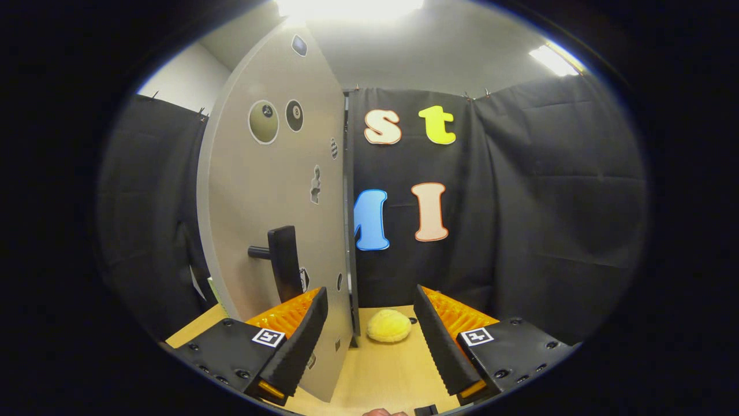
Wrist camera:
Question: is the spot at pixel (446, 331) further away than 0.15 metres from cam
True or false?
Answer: False.

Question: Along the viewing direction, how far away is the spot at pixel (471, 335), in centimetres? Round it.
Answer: Approximately 6 centimetres.

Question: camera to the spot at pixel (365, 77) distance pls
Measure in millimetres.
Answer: The spot at pixel (365, 77) sits about 919 millimetres away.

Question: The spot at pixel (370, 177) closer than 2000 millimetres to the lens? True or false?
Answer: True.

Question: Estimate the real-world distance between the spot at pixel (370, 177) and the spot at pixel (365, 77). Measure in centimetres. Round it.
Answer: 83 centimetres

